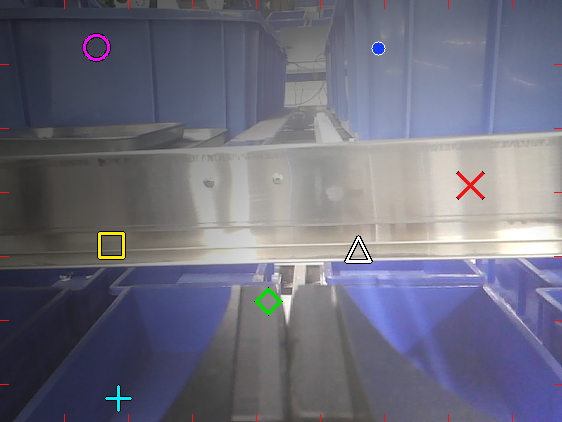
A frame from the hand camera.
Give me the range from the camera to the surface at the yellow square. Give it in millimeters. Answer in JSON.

{"result_mm": 356}

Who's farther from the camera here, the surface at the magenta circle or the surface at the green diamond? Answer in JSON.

{"result": "surface at the magenta circle"}

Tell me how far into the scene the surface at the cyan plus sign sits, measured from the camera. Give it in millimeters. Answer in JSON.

{"result_mm": 865}

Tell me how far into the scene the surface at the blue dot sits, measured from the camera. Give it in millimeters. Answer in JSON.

{"result_mm": 355}

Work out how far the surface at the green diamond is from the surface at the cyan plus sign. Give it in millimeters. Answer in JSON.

{"result_mm": 904}

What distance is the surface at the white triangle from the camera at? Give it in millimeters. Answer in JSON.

{"result_mm": 345}

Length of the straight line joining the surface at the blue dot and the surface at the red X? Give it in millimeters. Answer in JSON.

{"result_mm": 132}

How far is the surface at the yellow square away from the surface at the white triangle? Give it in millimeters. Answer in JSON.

{"result_mm": 201}

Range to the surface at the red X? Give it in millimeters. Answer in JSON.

{"result_mm": 322}

